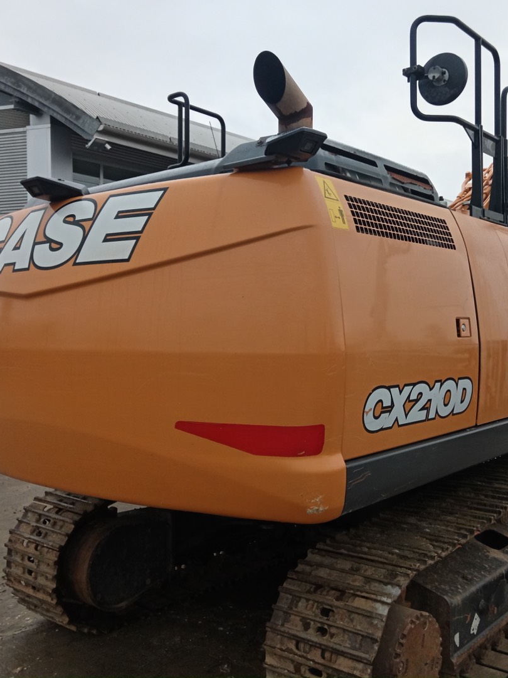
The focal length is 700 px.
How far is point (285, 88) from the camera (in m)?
2.69
